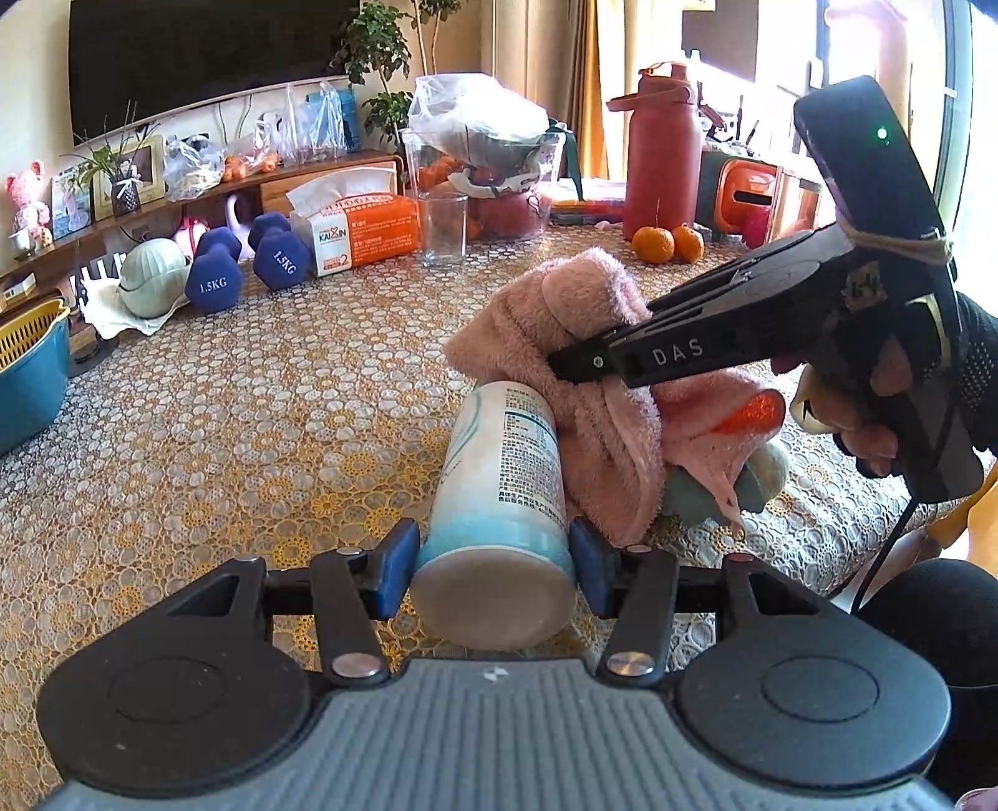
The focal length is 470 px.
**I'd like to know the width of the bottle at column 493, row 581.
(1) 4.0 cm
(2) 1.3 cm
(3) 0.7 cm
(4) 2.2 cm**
1

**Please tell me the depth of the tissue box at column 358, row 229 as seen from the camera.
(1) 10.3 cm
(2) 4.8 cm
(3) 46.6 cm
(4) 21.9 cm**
3

